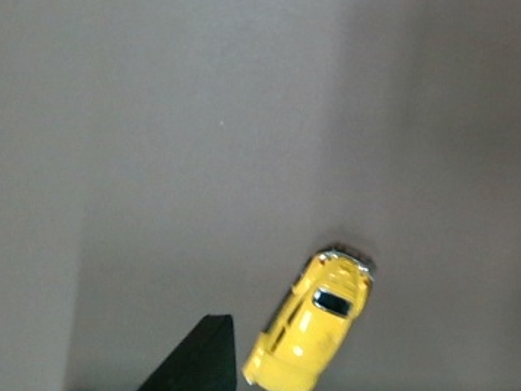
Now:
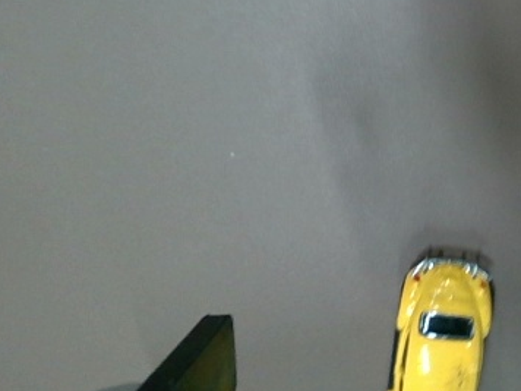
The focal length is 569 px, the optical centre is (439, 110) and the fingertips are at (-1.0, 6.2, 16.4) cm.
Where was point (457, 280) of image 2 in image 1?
[349, 273]
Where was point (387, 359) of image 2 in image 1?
[272, 310]
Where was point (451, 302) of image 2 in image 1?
[340, 287]
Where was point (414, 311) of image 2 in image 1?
[313, 284]
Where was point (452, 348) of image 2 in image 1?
[329, 319]
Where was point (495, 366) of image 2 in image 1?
[350, 341]
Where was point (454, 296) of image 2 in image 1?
[343, 283]
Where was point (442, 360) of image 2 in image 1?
[319, 326]
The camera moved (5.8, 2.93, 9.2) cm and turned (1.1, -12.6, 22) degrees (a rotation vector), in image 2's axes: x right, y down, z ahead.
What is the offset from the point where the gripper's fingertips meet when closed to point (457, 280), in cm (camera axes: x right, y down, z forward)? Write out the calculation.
In image 1: (349, 273)
Lens distortion: small
Without the rotation = (349, 273) rotated by (-1.1, 12.6, -22) degrees = (542, 283)
Disparity in x = 542 - 457 = 85 px
Pixels from centre = 542 - 439 = 103 px
Depth = (focal length * move right - pixels from centre * move ahead) / disparity = (569 * 5.8 - 103 * 9.2) / 85 = (3300.2 - 947.6) / 85 = 2352.6 / 85 = 27.7 cm
Right of the camera = (x - centre x) * depth / focal length = (457 - 439) * 27.7 / 569 = 0.9 cm
Down from the camera = (y - centre y) * depth / focal length = (280 - 110) * 27.7 / 569 = 8.3 cm
Offset = (right, down, depth) - fingertips = (0.9, 8.3, 27.7) - (-1.0, 6.2, 16.4) = (1.9, 2.1, 11.3) cm
Between the fingers? no
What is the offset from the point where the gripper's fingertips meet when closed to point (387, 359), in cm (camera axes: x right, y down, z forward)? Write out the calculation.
In image 1: (272, 310)
Lens distortion: small
Without the rotation = (272, 310) rotated by (-1.1, 12.6, -22) degrees = (484, 341)
Disparity in x = 484 - 387 = 97 px
Pixels from centre = 484 - 439 = 45 px
Depth = (focal length * move right - pixels from centre * move ahead) / disparity = (569 * 5.8 - 45 * 9.2) / 97 = (3300.2 - 414) / 97 = 2886.2 / 97 = 29.8 cm
Right of the camera = (x - centre x) * depth / focal length = (387 - 439) * 29.8 / 569 = -2.7 cm
Down from the camera = (y - centre y) * depth / focal length = (359 - 110) * 29.8 / 569 = 13.0 cm
Offset = (right, down, depth) - fingertips = (-2.7, 13.0, 29.8) - (-1.0, 6.2, 16.4) = (-1.7, 6.8, 13.4) cm
Between the fingers? no
